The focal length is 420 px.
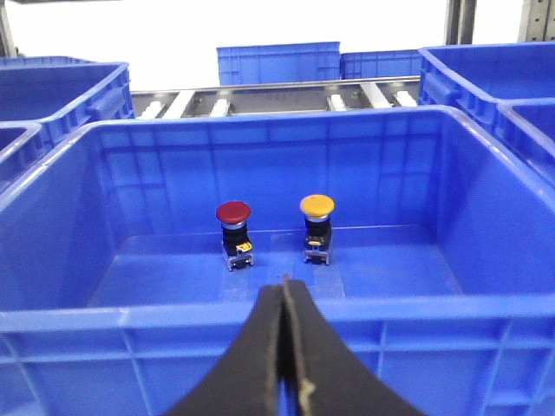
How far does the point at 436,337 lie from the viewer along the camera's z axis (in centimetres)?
23.1

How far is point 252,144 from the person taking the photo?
0.496 meters

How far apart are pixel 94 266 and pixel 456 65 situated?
670mm

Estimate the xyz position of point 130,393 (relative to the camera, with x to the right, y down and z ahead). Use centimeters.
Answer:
(-8.8, 11.4, 25.2)

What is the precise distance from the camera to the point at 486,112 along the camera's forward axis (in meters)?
0.507

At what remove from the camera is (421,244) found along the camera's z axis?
0.514 metres

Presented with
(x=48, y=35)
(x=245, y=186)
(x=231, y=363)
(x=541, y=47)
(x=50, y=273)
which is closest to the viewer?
(x=231, y=363)

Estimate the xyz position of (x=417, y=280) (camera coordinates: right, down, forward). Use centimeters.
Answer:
(14.9, 8.9, 46.5)

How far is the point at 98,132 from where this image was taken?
19.21 inches

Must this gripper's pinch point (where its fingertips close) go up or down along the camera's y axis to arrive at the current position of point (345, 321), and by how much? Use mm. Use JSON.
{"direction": "down", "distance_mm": 32}

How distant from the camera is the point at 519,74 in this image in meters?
0.768

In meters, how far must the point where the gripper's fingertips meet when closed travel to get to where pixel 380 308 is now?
0.118

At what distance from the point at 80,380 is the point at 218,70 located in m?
1.280

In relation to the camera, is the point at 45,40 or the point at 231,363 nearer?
the point at 231,363

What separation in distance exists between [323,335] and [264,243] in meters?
0.451

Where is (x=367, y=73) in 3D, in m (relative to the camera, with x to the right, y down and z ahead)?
(0.346, -0.503, 1.704)

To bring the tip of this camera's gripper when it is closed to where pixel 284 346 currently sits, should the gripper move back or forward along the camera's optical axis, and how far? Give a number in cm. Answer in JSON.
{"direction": "back", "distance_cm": 2.4}

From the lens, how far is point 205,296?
46.4 cm

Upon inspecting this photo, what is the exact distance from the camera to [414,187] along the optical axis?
1.715 ft

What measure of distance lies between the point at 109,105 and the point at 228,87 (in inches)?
19.82

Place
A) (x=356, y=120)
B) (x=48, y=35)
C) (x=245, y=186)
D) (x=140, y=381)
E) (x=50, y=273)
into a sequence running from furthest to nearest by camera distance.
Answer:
1. (x=48, y=35)
2. (x=245, y=186)
3. (x=356, y=120)
4. (x=50, y=273)
5. (x=140, y=381)

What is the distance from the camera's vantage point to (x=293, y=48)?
4.554 feet

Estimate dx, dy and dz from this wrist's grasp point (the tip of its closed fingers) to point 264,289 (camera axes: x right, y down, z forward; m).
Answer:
(-0.005, -0.009, -0.008)

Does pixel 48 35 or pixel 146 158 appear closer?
pixel 146 158

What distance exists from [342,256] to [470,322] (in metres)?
0.284

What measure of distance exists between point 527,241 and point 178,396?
273 millimetres

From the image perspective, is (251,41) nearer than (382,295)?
No
